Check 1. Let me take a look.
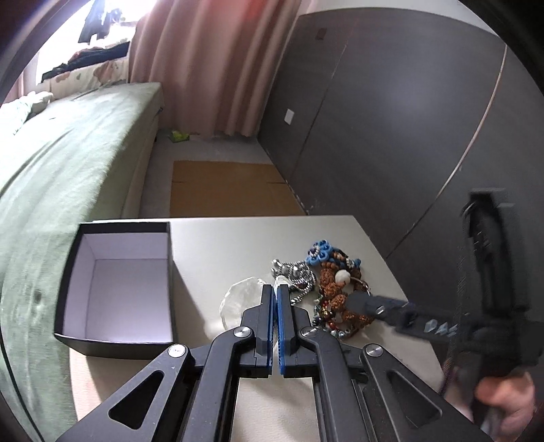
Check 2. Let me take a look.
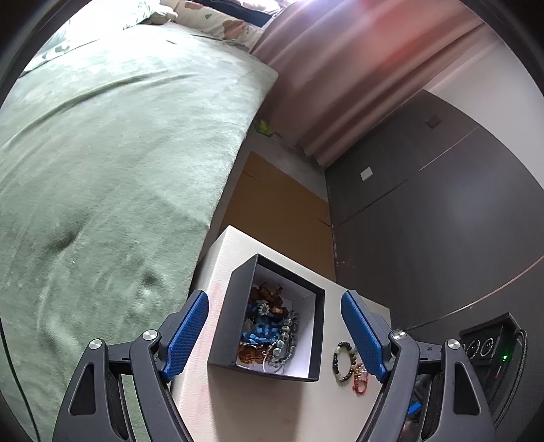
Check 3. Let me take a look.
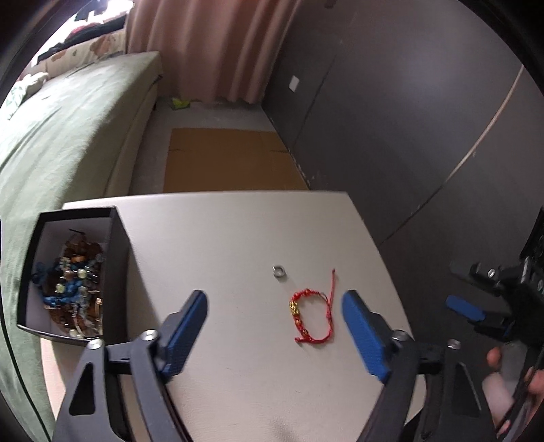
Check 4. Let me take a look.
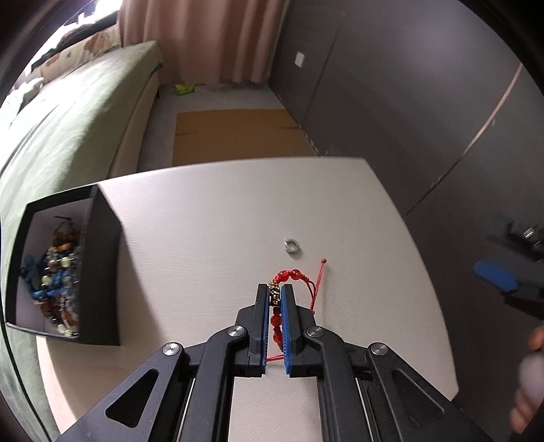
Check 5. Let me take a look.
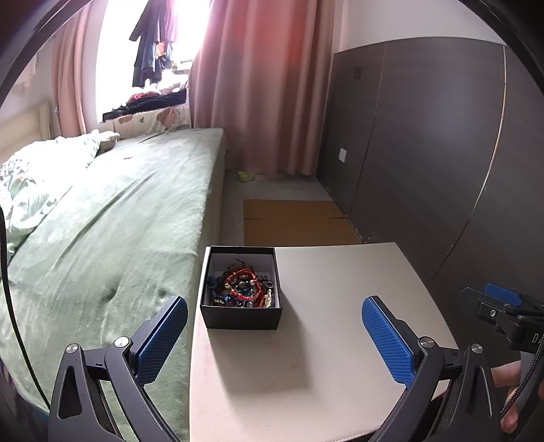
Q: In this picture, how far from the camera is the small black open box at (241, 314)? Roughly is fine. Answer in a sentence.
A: It's 24 centimetres away.
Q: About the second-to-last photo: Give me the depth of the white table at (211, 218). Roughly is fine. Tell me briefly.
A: About 19 centimetres.
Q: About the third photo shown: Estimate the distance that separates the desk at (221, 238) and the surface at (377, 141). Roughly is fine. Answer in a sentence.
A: I get 64 centimetres.
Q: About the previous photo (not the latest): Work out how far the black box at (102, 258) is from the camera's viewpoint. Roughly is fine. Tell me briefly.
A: Roughly 12 centimetres from the viewpoint.
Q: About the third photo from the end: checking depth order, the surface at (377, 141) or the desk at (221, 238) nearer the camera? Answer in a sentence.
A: The desk at (221, 238) sits closer.
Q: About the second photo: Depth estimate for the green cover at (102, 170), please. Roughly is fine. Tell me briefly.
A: 19 centimetres, roughly.
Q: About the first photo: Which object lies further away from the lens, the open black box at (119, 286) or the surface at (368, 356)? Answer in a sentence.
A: That's the open black box at (119, 286).
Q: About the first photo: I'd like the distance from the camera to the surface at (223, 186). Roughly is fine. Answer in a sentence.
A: It's roughly 107 centimetres from the lens.
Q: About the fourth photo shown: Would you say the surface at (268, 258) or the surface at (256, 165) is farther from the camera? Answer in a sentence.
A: It's the surface at (256, 165).
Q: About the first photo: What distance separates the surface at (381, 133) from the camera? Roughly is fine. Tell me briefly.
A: Roughly 62 centimetres.
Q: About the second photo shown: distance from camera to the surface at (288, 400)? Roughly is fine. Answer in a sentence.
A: That's 20 centimetres.
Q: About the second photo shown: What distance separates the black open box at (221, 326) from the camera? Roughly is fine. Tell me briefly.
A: Depth: 19 centimetres.
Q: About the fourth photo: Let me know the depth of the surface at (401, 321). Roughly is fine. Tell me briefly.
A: Looks like 17 centimetres.
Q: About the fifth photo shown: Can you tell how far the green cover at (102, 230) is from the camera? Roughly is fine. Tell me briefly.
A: Around 40 centimetres.
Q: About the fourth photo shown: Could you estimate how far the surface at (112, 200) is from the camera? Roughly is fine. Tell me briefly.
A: 17 centimetres.
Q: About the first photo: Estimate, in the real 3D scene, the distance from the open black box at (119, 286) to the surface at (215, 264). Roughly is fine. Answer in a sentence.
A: The distance is about 11 centimetres.
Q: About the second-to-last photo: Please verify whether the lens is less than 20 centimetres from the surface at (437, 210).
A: no
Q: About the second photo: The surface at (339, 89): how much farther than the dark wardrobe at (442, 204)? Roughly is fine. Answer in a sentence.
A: The surface at (339, 89) is 37 centimetres farther back.
